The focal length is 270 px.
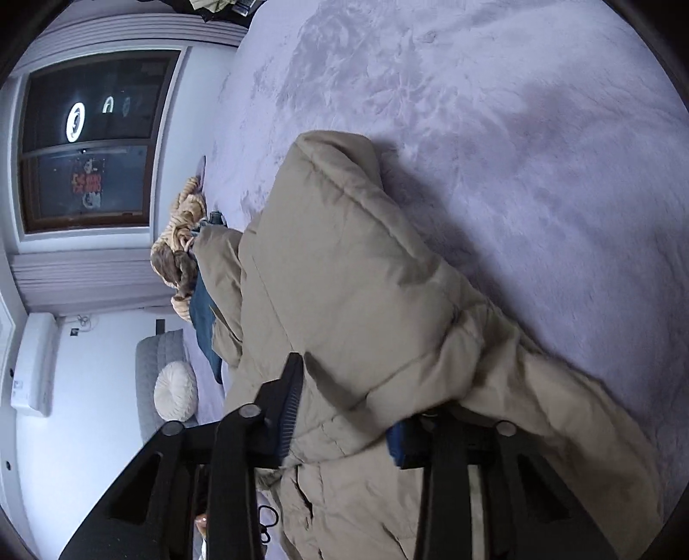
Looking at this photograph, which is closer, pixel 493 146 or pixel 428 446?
pixel 428 446

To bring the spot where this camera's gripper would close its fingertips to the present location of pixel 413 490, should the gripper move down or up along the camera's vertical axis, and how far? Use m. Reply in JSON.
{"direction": "down", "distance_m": 0.053}

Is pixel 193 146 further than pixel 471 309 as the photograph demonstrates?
Yes

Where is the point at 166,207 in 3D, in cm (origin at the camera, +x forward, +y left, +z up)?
(156.9, 123.8, 63.4)

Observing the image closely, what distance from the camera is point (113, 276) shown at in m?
1.55

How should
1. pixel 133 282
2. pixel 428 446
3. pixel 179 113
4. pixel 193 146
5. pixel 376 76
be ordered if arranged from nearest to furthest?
pixel 428 446
pixel 376 76
pixel 179 113
pixel 193 146
pixel 133 282

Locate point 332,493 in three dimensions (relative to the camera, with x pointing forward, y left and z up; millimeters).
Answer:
(152, 3, -143)

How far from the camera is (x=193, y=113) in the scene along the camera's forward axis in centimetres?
120.8

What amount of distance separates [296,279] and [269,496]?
1.452 ft

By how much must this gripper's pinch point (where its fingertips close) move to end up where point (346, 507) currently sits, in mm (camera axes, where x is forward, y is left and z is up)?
(3, -6, -104)

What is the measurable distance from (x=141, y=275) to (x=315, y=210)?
7.290ft

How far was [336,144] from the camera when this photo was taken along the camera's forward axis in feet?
0.44

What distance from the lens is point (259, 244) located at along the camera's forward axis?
0.18 meters

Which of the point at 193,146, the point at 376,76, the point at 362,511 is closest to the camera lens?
the point at 362,511

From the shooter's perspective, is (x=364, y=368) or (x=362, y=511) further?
(x=362, y=511)

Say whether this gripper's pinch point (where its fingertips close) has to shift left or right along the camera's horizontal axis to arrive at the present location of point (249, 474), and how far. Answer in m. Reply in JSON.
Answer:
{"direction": "left", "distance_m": 0.023}

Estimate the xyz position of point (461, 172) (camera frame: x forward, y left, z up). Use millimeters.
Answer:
(106, -60, 58)

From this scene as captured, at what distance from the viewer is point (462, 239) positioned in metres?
0.11

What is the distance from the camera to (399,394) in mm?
82

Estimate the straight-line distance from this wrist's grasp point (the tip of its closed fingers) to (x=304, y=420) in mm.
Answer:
52

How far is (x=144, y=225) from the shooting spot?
64.72 inches

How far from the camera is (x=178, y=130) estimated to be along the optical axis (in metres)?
1.24

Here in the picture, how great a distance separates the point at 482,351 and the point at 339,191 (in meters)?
0.09

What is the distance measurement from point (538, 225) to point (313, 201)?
0.332 ft

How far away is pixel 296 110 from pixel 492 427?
0.32 meters

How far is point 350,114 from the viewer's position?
172 millimetres

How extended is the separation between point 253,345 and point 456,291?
192mm
